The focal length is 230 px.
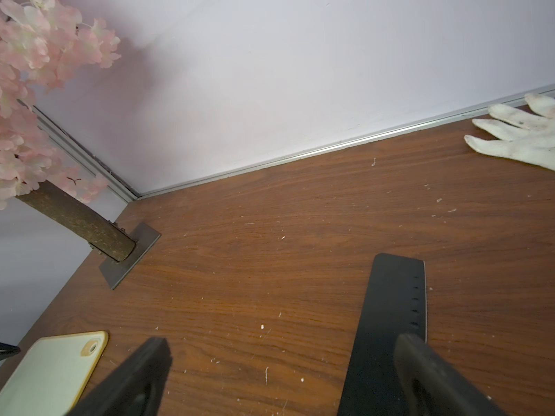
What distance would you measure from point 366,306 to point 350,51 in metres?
0.349

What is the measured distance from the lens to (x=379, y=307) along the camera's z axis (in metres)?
0.261

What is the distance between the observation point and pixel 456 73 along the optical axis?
1.209 feet

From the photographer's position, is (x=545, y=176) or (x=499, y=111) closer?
(x=545, y=176)

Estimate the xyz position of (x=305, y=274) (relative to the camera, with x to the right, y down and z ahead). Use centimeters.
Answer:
(3.9, 8.7, 32.9)

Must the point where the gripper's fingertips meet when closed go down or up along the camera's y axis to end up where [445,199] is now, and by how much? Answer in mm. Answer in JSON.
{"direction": "up", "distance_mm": 61}

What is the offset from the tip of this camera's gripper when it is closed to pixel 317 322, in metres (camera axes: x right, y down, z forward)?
(0.049, 0.077, 0.184)

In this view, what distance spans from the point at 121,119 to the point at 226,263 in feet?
1.363

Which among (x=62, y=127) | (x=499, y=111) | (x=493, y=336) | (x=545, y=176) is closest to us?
(x=493, y=336)

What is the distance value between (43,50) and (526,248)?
65.6cm

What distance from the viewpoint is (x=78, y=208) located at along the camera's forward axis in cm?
51.8

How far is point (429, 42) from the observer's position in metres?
0.348

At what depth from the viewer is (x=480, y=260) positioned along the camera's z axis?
25.1cm

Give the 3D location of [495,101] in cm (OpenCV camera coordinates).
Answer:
(34.9, -16.0, 38.2)

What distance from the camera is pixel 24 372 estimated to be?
0.464 metres

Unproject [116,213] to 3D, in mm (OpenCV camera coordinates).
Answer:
(-544, 17, 772)

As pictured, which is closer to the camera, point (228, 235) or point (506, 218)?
point (506, 218)

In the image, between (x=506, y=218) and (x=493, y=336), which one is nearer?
(x=493, y=336)

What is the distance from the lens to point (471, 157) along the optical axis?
33.7 centimetres

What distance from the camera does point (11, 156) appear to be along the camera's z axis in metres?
0.378

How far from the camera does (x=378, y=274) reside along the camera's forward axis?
0.285 m

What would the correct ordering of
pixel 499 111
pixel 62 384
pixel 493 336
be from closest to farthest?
pixel 493 336 < pixel 499 111 < pixel 62 384

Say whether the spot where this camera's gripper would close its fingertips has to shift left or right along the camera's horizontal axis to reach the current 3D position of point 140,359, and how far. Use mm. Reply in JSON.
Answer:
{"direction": "left", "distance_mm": 47}

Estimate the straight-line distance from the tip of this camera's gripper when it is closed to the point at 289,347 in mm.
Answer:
208

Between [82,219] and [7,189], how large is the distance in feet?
0.507

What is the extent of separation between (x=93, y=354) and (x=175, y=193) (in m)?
0.407

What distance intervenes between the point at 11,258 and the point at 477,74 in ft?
3.504
